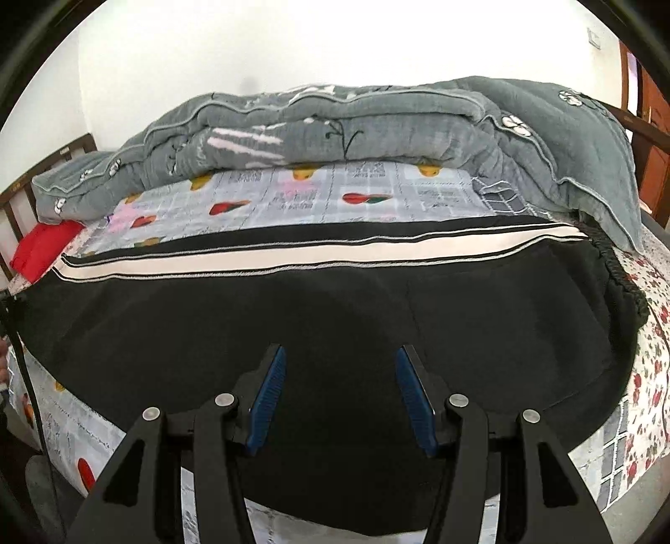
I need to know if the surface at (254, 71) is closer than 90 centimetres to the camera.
Yes
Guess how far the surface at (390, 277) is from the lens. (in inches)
~9 inches
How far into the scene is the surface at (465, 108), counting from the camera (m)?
~0.34 metres
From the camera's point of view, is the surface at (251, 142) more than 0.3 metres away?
Yes
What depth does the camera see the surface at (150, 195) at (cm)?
~49 centimetres
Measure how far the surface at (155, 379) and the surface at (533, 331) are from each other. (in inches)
~13 inches
